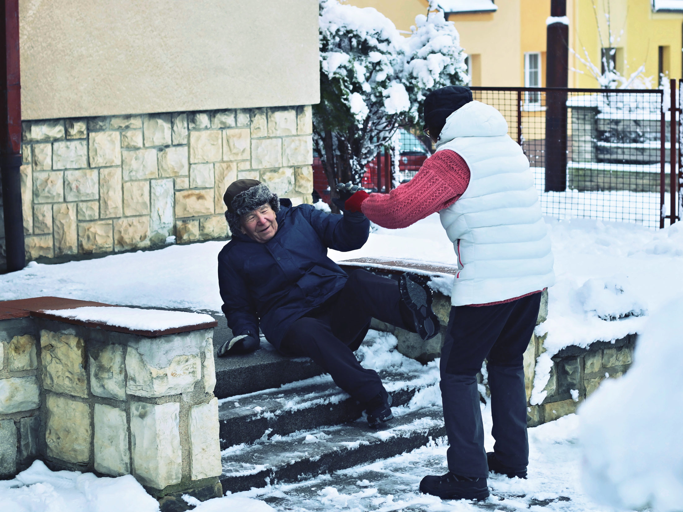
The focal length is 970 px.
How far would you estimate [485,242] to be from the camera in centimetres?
359

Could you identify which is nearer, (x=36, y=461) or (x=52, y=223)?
(x=36, y=461)

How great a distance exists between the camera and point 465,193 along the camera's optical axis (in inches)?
142

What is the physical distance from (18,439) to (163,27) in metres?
3.54

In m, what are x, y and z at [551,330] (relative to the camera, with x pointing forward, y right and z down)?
(4.81, 1.04, 0.37)

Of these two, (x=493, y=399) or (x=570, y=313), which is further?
(x=570, y=313)

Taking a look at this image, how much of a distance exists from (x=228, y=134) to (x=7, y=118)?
1.72 meters

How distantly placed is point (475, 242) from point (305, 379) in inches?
50.8

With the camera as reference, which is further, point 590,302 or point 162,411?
point 590,302

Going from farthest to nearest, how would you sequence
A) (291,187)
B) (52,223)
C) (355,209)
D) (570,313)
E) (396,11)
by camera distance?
(396,11)
(291,187)
(52,223)
(570,313)
(355,209)

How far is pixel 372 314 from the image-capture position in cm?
428

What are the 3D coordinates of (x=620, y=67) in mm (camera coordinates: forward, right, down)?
(25302, 7283, -4939)

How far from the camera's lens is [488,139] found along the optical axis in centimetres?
362

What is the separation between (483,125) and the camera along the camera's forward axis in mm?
3614

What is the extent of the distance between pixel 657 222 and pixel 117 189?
5475mm

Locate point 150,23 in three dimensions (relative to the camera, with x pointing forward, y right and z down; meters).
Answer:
(6.44, -1.27, -1.54)

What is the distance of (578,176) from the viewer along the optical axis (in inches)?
463

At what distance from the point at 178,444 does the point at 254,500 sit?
34 centimetres

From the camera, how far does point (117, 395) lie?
3.50 metres

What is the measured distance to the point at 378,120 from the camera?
374 inches

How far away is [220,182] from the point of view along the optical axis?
22.9 ft

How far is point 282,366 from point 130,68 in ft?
9.36

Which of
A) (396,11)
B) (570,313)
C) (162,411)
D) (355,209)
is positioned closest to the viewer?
(162,411)
